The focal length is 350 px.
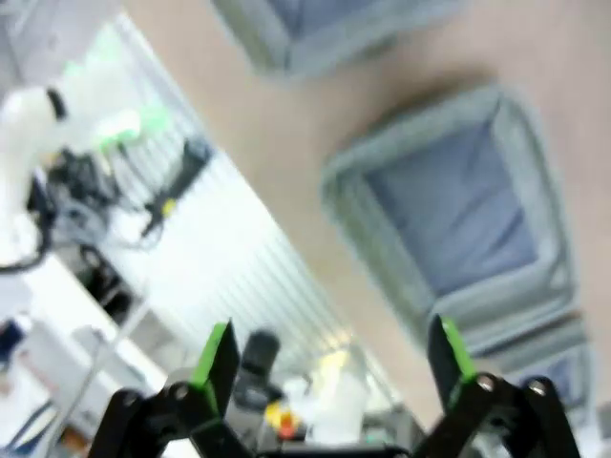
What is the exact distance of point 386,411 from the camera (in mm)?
2004

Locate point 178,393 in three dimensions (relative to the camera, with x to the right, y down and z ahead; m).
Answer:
(-0.037, 0.047, 0.094)

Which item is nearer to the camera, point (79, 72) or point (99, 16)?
point (79, 72)

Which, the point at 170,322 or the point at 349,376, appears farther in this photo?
the point at 170,322

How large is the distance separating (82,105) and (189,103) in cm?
19.2

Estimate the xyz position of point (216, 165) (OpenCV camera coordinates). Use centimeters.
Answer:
(-15.0, -12.6, 59.0)

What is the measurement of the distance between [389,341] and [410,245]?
0.177 m

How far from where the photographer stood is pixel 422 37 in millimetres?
301

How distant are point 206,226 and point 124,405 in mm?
596

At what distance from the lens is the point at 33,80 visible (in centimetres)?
141.6

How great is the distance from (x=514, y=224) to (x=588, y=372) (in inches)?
11.71

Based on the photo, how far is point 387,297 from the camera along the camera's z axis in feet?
1.255

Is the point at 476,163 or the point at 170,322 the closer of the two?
the point at 476,163

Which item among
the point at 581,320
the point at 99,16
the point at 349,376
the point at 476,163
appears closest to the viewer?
the point at 476,163

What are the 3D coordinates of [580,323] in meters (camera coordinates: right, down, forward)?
(0.404, 0.124, 0.382)

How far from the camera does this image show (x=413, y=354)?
0.517 meters

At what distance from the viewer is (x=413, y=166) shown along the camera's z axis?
36.6 cm

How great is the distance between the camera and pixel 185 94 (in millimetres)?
391

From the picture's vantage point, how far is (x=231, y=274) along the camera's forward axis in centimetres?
71.0

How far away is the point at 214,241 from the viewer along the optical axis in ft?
2.218

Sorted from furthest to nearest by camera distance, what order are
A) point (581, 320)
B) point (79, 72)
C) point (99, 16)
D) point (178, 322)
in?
point (99, 16), point (178, 322), point (79, 72), point (581, 320)

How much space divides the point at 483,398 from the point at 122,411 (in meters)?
0.102

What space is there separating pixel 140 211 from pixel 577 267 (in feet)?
2.405
